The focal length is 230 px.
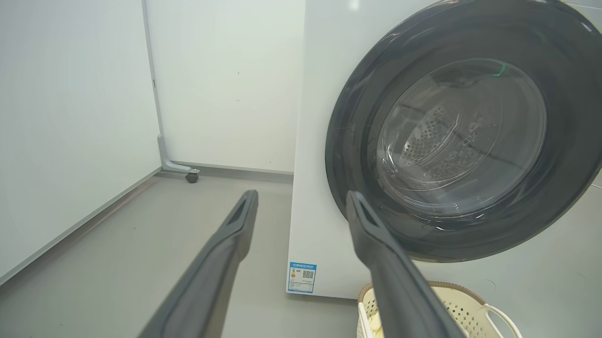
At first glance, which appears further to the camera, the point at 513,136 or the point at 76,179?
the point at 76,179

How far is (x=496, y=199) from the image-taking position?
17.08 inches

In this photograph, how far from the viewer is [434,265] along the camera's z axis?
0.518 meters

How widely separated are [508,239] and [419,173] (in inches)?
7.83

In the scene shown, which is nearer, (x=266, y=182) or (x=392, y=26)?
(x=392, y=26)

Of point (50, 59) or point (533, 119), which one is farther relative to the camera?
point (50, 59)

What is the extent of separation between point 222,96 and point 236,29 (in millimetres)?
280

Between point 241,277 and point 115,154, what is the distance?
2.150ft

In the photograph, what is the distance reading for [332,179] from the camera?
0.416m

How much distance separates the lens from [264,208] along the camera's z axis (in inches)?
37.85

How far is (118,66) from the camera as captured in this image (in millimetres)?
805

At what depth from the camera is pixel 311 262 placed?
1.762ft

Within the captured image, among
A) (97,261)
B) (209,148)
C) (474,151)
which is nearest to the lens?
(474,151)

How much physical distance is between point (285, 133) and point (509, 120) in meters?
0.827

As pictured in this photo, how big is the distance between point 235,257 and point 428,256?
0.499m

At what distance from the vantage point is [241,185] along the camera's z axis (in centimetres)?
113.5

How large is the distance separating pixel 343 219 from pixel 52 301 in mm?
739

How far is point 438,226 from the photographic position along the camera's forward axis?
44.9 cm

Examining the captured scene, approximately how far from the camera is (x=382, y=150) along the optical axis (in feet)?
1.432

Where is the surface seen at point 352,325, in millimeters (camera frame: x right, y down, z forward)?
(124, 383, 545)

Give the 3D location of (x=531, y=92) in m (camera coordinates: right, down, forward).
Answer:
(0.372, -0.117, 0.358)

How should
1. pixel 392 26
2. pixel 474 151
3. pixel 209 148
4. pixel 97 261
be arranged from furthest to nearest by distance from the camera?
1. pixel 209 148
2. pixel 97 261
3. pixel 474 151
4. pixel 392 26

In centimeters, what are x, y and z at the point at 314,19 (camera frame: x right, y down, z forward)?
(2.1, -21.4, 33.6)
